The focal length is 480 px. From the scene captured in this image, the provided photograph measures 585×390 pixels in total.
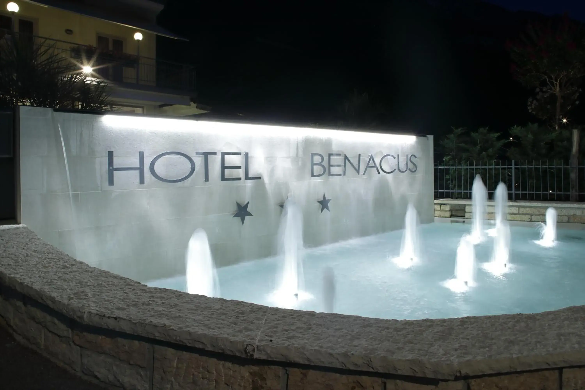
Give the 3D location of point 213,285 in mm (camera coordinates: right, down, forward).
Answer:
(-1243, 1424, 7613)

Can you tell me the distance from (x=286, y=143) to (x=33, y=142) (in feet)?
15.2

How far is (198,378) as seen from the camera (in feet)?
8.80

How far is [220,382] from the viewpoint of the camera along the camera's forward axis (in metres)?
2.63

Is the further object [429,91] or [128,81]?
[429,91]

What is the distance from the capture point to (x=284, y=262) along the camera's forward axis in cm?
913

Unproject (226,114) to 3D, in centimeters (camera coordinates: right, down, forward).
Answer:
(-327, -398, 2394)

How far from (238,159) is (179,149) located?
1237 millimetres

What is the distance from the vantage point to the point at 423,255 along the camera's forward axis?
9.71 meters

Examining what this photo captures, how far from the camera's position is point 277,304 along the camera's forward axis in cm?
647

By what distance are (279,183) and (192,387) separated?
6.99 m

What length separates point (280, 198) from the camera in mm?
9586

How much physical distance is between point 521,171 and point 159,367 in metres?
17.2

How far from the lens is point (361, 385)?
7.97 ft

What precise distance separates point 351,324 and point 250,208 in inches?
248

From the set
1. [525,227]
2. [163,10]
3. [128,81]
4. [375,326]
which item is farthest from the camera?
[163,10]

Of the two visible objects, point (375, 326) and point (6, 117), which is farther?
point (6, 117)

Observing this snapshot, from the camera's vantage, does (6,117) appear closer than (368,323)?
No

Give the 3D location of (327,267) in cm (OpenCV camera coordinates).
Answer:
(63, 130, 868)

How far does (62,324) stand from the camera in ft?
10.5

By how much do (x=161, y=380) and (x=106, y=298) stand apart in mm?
753

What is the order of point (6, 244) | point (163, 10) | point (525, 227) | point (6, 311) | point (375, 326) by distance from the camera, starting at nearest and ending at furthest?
point (375, 326)
point (6, 311)
point (6, 244)
point (525, 227)
point (163, 10)

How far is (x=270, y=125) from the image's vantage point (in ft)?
30.4
